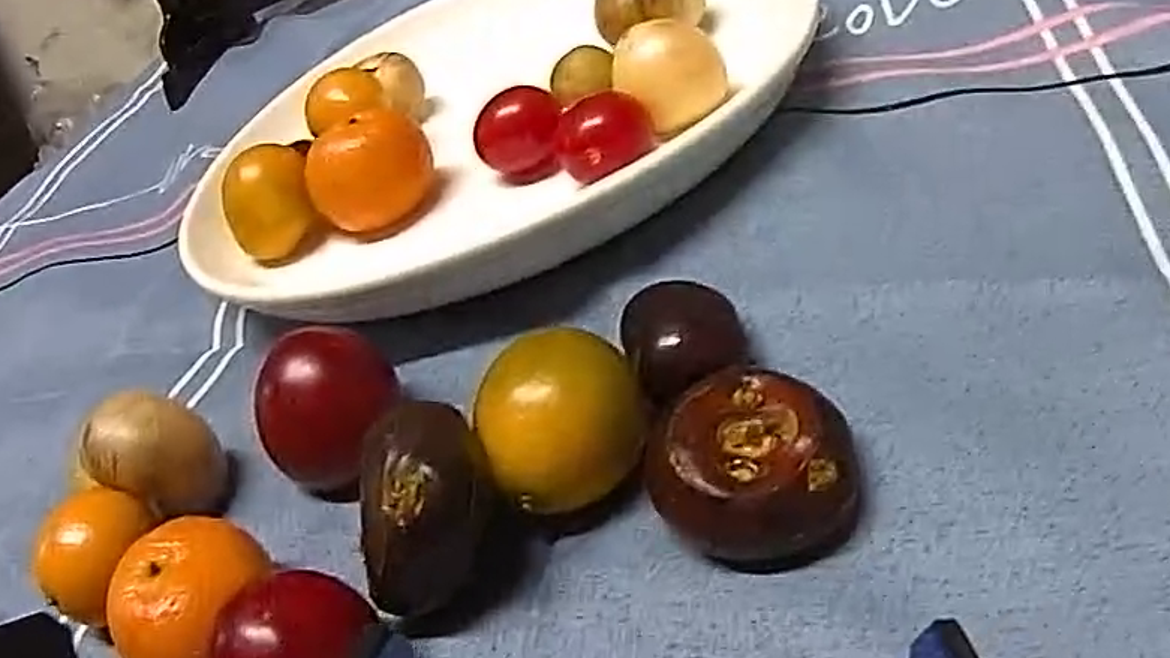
The real width of the brown fruit seen at <749, 463> is roughly 41 mm.
Between the yellow fruit seen at <558, 409> and the white plate, the one more in the foreground is the yellow fruit.
The red fruit seen at <324, 382> is at a depth of 214 mm.
